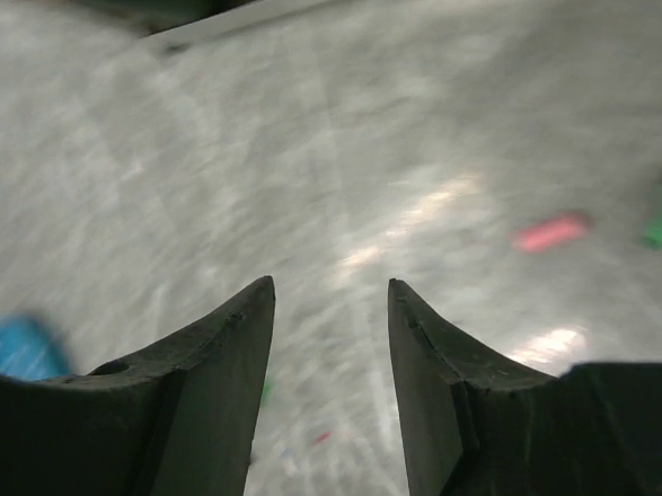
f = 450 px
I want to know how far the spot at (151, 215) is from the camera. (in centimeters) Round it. 41
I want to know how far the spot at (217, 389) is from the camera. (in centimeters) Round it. 9
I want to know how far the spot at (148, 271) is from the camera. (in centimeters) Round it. 43
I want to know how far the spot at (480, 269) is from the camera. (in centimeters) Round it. 25
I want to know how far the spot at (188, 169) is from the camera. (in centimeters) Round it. 38
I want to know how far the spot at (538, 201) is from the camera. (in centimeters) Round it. 23
